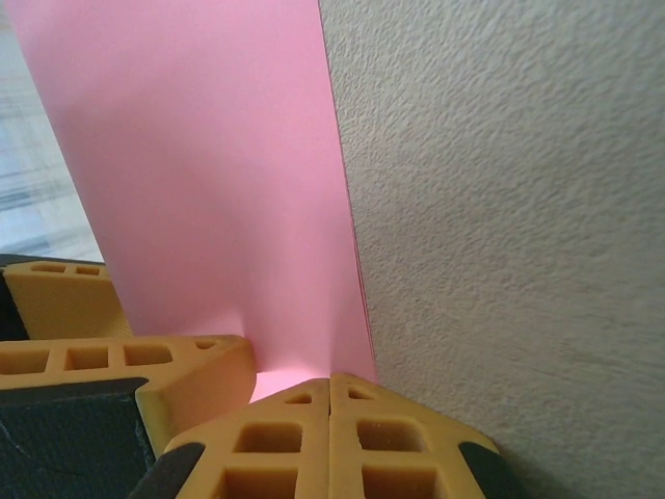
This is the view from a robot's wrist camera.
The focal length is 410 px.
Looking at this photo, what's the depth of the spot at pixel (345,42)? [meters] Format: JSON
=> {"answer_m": 0.057}
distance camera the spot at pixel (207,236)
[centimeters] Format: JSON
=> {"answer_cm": 9.8}
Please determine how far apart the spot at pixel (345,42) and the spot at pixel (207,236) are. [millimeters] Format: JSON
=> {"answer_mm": 58}
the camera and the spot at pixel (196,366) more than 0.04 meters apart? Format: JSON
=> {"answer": true}
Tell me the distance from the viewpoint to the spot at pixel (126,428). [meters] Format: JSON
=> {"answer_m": 0.073}
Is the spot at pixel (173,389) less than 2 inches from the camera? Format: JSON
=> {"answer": false}
